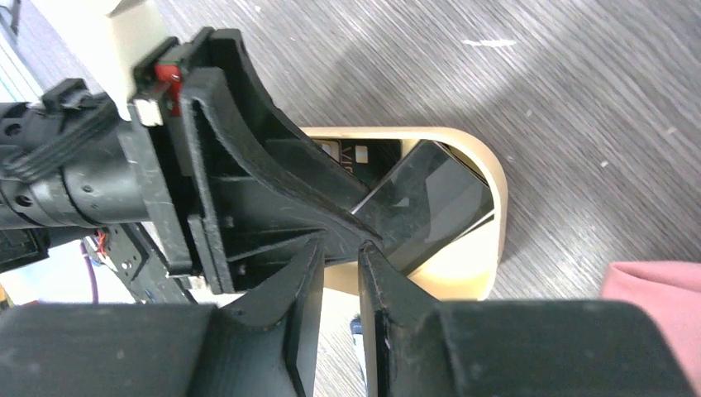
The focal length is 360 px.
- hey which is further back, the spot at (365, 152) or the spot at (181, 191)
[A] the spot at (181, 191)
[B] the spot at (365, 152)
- B
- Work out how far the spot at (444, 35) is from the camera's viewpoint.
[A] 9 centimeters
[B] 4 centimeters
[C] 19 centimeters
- C
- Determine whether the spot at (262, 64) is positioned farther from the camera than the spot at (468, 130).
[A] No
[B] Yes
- B
